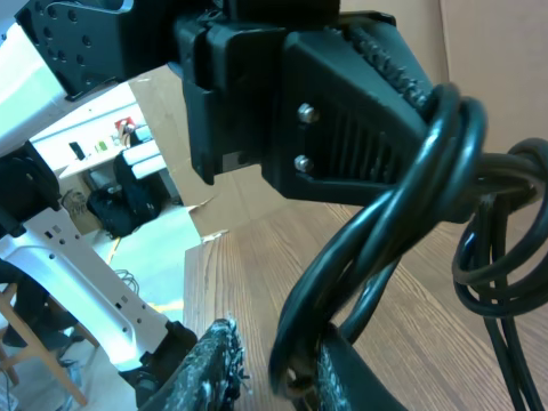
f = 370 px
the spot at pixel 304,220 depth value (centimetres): 93.7
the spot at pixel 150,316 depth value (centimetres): 44.0
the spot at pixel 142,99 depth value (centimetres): 88.5
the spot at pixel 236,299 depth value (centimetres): 74.8
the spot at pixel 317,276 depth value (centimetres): 9.2
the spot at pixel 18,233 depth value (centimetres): 36.5
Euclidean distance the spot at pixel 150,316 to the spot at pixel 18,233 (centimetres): 16.4
